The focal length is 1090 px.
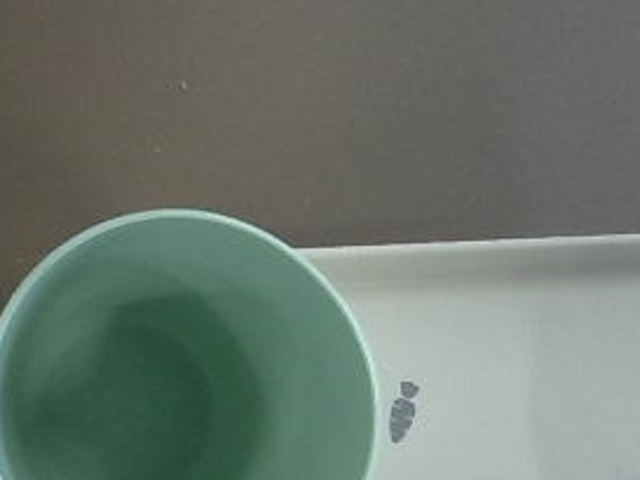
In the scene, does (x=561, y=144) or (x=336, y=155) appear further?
(x=561, y=144)

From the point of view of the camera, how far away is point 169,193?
0.298 metres

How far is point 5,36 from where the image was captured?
290 mm

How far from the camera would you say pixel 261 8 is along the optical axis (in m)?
0.316

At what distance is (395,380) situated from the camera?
0.308 meters

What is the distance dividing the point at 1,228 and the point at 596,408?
0.177 metres

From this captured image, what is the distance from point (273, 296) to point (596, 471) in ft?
0.448

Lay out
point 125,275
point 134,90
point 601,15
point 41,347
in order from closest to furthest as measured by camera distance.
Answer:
point 125,275, point 41,347, point 134,90, point 601,15

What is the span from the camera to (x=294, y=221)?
12.13 inches

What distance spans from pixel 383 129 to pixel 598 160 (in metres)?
0.068

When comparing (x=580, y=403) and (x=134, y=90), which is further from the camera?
(x=580, y=403)

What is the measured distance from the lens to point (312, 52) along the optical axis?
319 mm

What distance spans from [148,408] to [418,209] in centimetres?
9.7

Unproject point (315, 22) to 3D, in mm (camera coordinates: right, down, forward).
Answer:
(-2, -63, 320)

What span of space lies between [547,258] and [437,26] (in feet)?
0.247

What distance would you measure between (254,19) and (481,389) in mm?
123

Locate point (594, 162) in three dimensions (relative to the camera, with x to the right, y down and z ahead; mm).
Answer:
(81, -23, 342)

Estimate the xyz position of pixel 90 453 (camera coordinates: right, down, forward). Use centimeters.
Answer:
(-5.9, 5.5, 27.6)

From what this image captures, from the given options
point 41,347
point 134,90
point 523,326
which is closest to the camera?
point 41,347

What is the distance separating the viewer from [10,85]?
11.35 inches

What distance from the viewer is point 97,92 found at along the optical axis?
29.6 cm

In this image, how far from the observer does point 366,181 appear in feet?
1.041

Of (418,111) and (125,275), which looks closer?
(125,275)
